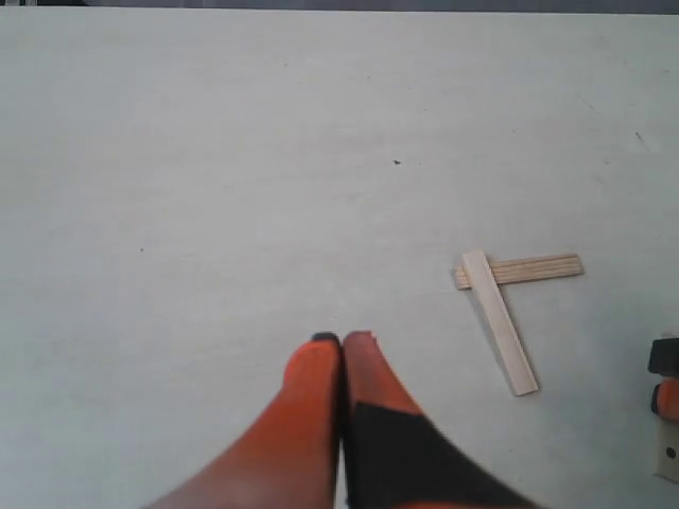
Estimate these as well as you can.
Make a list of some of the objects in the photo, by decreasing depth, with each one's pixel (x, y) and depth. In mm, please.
1. wooden stick: [562, 265], 435 mm
2. wooden stick: [521, 376], 383 mm

